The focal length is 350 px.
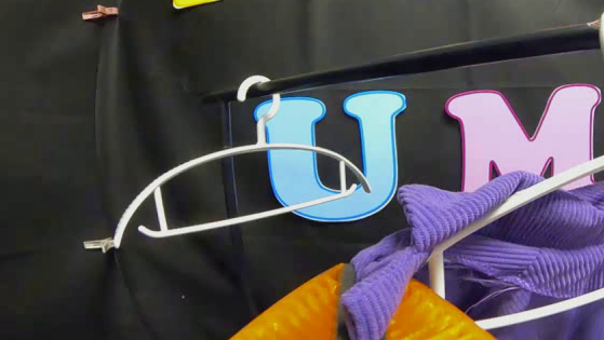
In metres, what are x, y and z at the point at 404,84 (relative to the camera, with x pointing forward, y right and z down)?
(0.639, 0.202, -0.189)

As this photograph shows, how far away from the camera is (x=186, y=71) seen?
2.689 ft

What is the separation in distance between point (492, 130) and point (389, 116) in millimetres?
205

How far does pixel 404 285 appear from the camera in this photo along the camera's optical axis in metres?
0.116

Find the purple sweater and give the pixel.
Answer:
(589, 249)

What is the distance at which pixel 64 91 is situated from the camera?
78.2 centimetres

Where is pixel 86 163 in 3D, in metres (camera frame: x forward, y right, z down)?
(0.876, -0.632, 0.016)

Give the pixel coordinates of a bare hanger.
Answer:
(232,185)

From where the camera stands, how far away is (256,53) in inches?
29.83

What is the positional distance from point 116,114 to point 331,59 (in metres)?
0.645

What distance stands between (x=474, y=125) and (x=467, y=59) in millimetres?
438

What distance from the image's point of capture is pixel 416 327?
93 mm

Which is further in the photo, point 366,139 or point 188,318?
point 188,318

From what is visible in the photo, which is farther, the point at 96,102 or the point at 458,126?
the point at 96,102

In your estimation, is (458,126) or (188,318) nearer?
(458,126)

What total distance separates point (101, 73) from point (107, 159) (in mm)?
283

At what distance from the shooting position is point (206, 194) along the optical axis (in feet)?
2.856

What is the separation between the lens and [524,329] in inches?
5.75

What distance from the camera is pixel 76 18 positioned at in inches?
30.18
